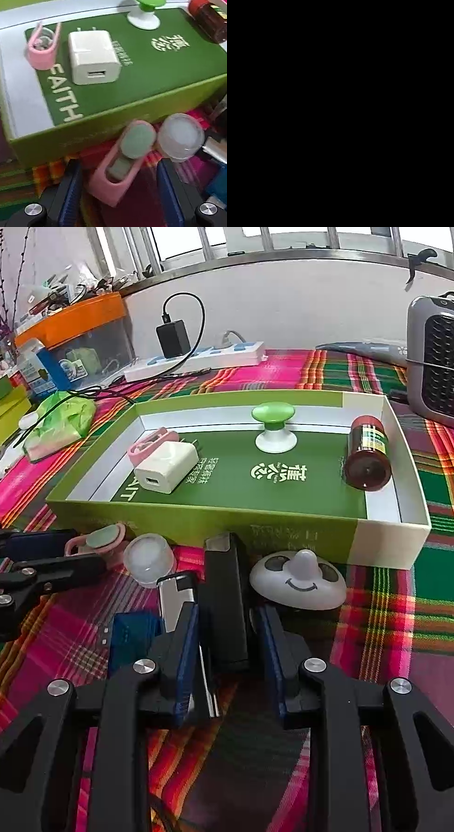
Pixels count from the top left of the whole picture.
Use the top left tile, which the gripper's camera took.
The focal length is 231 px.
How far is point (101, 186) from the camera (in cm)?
10.8
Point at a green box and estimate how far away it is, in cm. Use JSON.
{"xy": [198, 91], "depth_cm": 14.2}
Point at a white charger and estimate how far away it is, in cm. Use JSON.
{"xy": [93, 61], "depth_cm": 15.4}
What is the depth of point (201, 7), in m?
0.22
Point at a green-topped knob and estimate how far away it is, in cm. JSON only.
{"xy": [144, 8], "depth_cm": 20.8}
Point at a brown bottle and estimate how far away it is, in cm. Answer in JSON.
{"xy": [211, 23], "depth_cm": 21.5}
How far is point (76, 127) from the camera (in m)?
0.11
